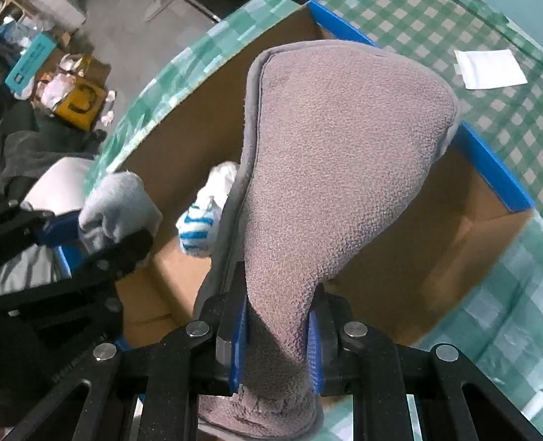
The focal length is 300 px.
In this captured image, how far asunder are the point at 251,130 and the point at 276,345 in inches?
3.91

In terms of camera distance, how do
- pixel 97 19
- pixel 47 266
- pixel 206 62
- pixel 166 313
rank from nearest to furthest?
pixel 166 313, pixel 206 62, pixel 47 266, pixel 97 19

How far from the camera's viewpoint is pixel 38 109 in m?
1.116

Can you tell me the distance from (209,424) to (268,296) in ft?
0.223

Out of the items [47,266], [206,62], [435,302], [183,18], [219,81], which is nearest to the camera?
[435,302]

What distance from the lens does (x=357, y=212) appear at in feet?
0.356

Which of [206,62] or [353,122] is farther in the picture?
[206,62]

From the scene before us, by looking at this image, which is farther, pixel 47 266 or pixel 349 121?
pixel 47 266

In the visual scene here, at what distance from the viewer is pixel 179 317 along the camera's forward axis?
306 millimetres

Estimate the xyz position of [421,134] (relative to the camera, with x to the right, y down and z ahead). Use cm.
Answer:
(6.2, -3.5, 11.1)

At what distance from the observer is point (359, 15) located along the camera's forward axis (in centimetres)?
64.6

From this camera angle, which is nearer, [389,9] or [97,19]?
[389,9]

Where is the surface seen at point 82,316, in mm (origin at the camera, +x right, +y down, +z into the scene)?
(-76, 40, 101)

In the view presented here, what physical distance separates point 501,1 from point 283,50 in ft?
2.630

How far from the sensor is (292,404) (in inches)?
4.14

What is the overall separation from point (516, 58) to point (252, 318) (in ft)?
2.848

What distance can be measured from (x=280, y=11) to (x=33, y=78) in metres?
1.584

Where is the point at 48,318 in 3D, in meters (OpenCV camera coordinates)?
(-0.088, 0.041, 0.092)

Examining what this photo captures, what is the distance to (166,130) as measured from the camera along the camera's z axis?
8.74 inches

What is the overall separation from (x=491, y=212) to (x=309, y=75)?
0.176 meters

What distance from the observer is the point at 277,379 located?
10.5 centimetres

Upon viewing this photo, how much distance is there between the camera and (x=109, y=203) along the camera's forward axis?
150 millimetres

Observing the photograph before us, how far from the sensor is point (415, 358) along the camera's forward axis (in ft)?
0.232
